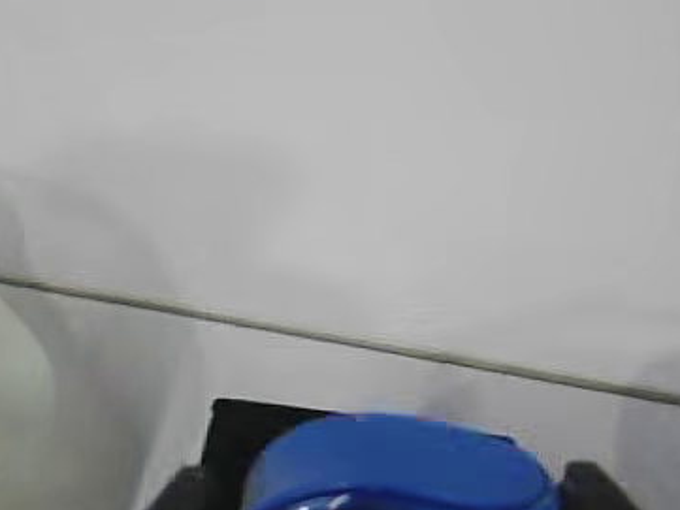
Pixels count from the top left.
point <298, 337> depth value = 34.7 cm
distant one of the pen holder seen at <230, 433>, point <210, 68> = point <210, 68>
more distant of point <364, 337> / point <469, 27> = point <469, 27>
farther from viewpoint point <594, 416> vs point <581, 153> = point <581, 153>
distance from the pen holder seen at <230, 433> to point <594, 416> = 16.2 cm
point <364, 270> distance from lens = 36.2 cm
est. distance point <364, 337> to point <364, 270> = 3.0 cm
